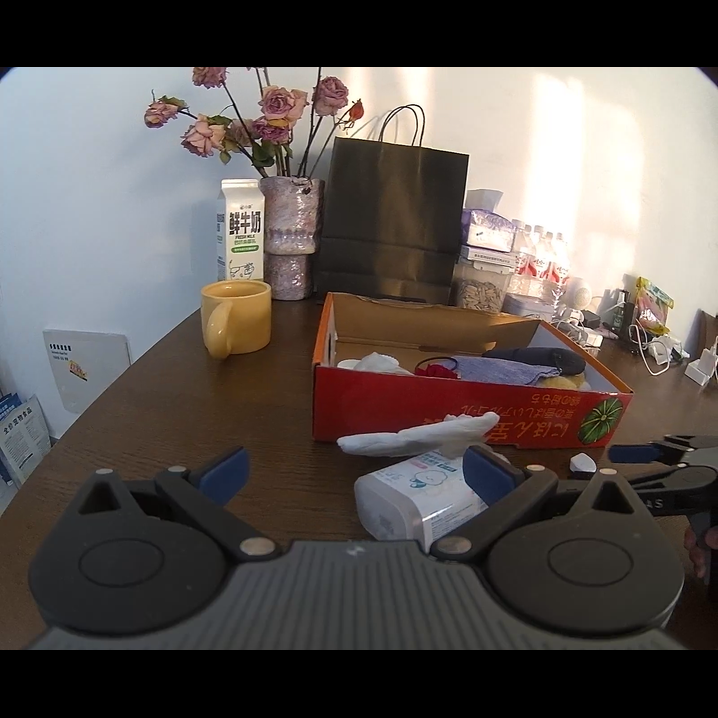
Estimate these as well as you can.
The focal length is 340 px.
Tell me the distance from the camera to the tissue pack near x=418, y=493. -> Around 17.0 centimeters
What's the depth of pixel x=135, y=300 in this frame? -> Around 74.3 centimeters
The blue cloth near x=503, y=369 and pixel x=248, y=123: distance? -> Around 59.0 centimeters
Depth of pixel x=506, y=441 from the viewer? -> Around 28.0 centimeters
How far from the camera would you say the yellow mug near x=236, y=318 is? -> Around 38.6 centimeters
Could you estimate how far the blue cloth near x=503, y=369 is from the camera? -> Around 33.4 centimeters
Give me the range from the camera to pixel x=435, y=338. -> Around 47.6 centimeters
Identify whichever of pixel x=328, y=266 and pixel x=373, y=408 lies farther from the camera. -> Pixel x=328, y=266
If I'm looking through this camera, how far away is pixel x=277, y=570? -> Around 5.1 centimeters
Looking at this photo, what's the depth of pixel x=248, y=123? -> Around 47.5 centimeters
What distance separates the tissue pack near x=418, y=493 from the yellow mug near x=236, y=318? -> Around 30.8 centimeters
